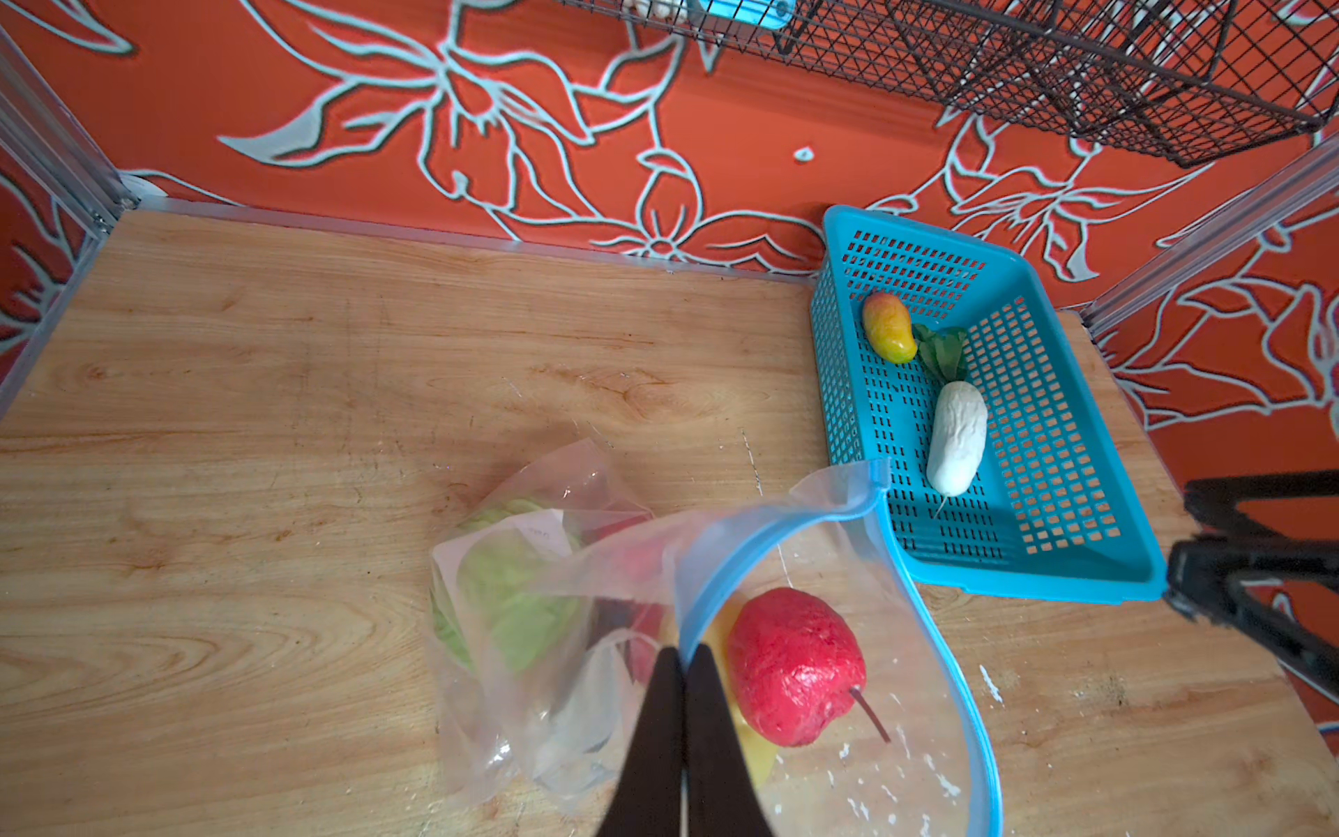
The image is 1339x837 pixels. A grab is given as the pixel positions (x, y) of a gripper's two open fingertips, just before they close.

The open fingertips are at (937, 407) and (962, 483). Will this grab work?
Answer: No

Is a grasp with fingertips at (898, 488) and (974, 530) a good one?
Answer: No

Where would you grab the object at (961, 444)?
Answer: [[910, 442], [983, 483]]

